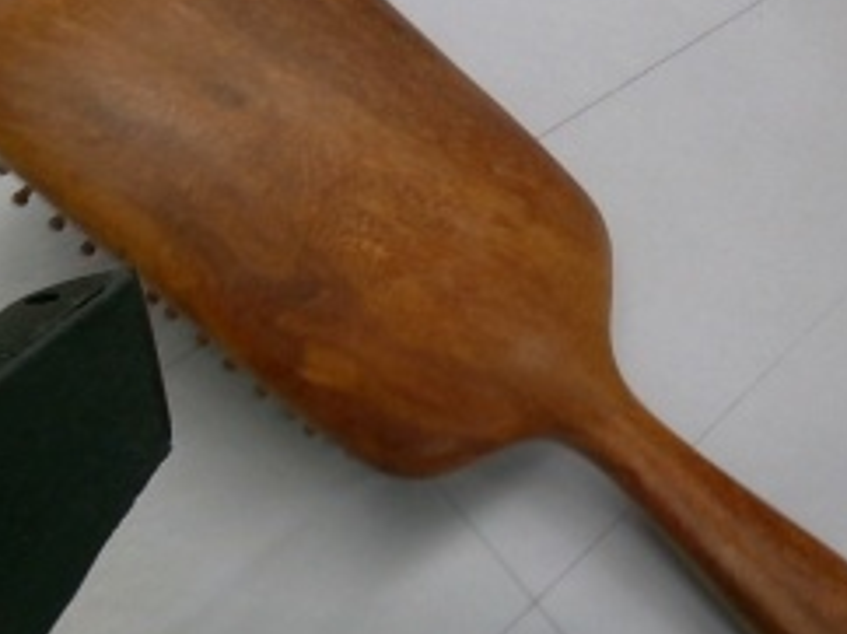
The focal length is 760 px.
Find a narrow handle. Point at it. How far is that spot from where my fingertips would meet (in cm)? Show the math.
Where the fingertips would meet: at (523, 331), depth ≈ 10.8 cm
Narrow handle: at (817, 614), depth ≈ 16.6 cm
Forward = object depth - fingertip depth = 16.6 - 10.8 = 5.8 cm
Right of the fingertips ≈ 6.7 cm
Down from the fingertips ≈ 5.9 cm
Straight-line distance = √(forward² + right² + down²) = √(5.8² + 6.7² + 5.9²) = 10.6 cm
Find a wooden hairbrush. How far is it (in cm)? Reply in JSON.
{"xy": [197, 82], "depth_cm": 13.7}
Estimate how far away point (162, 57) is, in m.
0.136
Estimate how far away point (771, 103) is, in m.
0.246
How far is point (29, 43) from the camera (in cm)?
13.0
